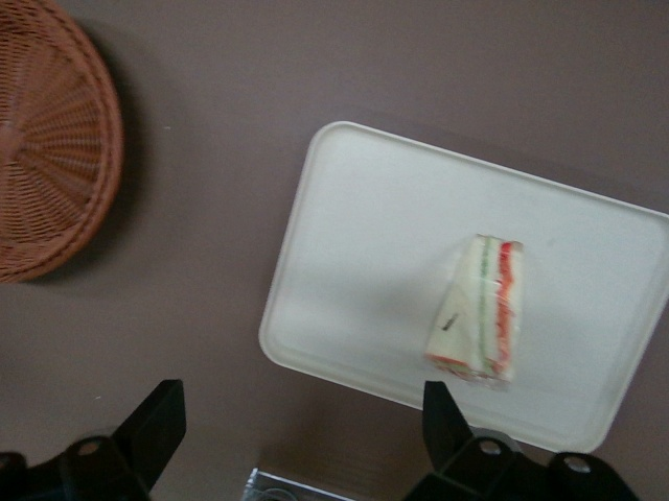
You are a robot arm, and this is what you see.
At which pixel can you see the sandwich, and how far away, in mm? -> (x=483, y=307), 399 millimeters
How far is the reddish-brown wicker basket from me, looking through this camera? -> approx. 425 millimeters
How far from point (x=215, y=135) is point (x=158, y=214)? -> approx. 106 millimeters
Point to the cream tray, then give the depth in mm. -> (x=366, y=262), 422 millimeters
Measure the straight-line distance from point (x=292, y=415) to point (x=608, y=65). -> approx. 476 millimeters
